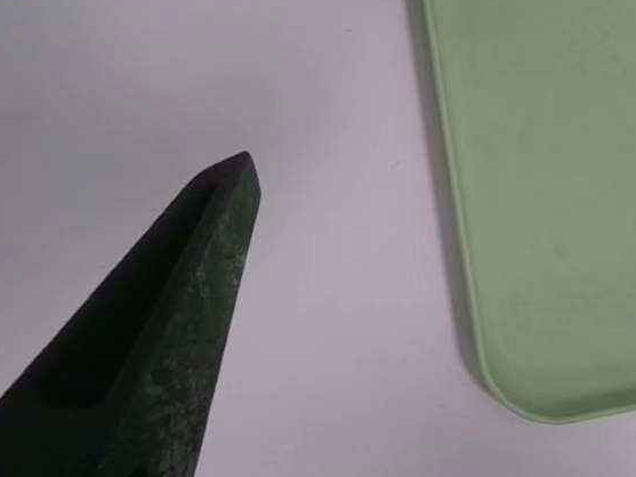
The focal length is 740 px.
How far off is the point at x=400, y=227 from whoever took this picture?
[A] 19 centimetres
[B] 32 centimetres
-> B
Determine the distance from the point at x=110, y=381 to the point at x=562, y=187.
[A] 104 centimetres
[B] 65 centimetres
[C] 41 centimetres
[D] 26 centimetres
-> D
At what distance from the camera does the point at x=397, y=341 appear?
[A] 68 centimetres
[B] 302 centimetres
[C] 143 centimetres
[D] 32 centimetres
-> D
